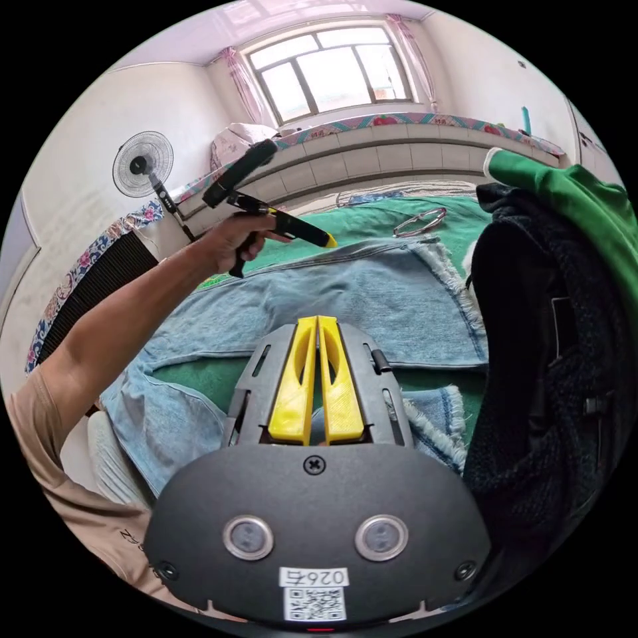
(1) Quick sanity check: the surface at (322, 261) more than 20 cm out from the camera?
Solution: yep
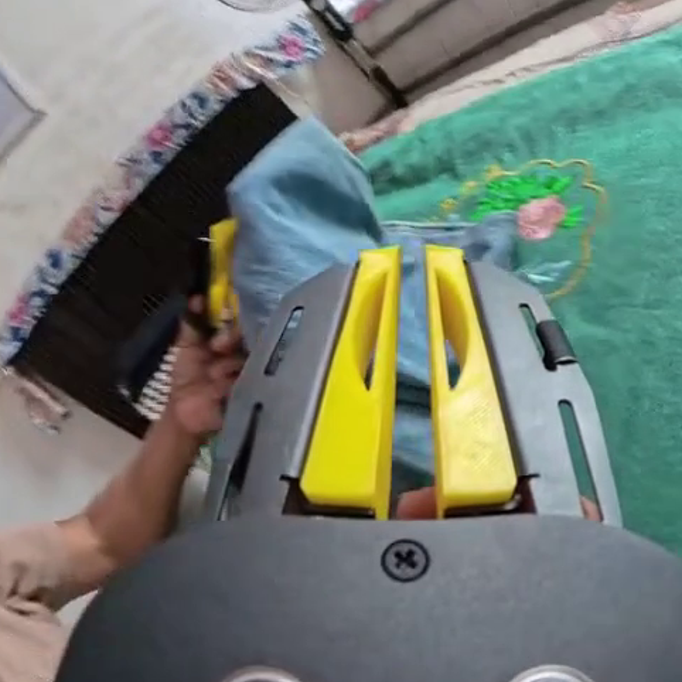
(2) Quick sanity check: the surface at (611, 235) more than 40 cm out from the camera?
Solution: nope
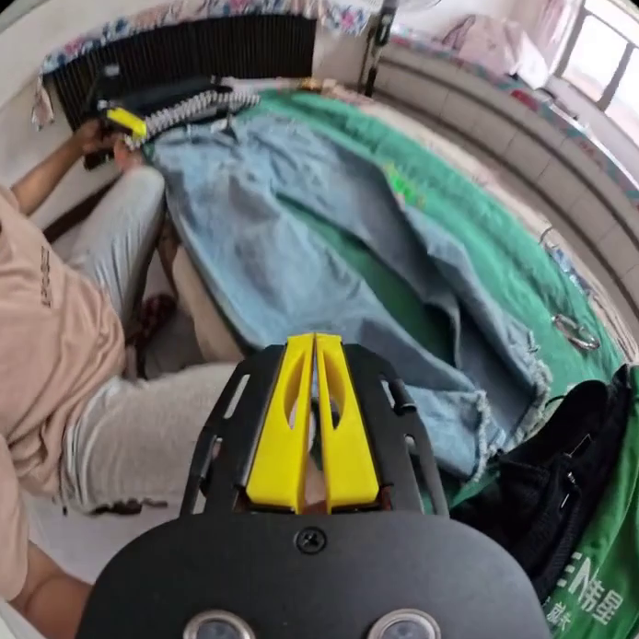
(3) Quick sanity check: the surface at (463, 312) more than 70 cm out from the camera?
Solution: nope
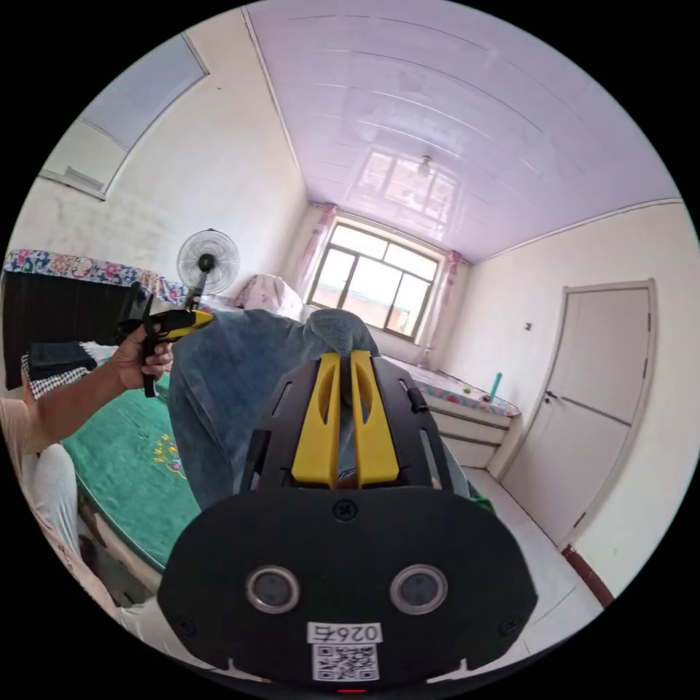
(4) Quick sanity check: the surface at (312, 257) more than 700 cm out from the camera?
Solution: nope
